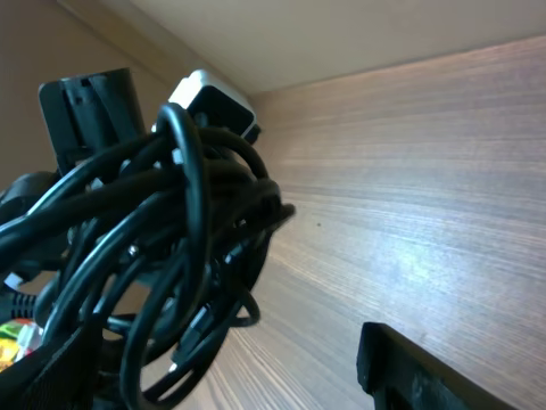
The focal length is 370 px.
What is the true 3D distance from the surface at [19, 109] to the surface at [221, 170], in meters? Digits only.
0.885
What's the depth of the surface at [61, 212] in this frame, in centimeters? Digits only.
8.2
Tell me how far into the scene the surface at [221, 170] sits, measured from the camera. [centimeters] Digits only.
11.9
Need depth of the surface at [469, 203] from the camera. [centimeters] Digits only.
43.2
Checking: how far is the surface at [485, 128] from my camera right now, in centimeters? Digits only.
46.1
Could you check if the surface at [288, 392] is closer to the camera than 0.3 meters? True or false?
false
